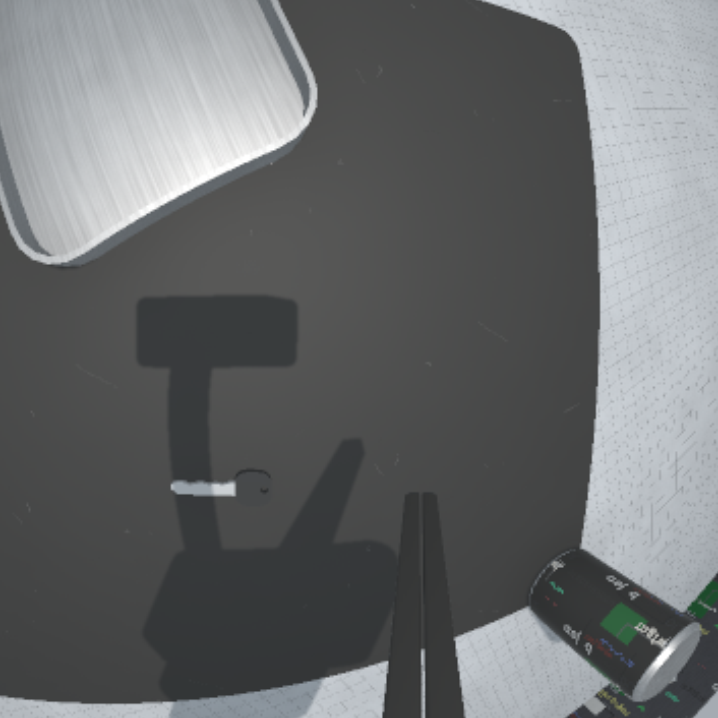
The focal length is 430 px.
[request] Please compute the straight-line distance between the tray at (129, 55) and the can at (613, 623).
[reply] 16.1 inches
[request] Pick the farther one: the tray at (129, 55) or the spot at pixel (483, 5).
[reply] the spot at pixel (483, 5)
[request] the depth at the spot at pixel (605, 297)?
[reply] 9.7 inches
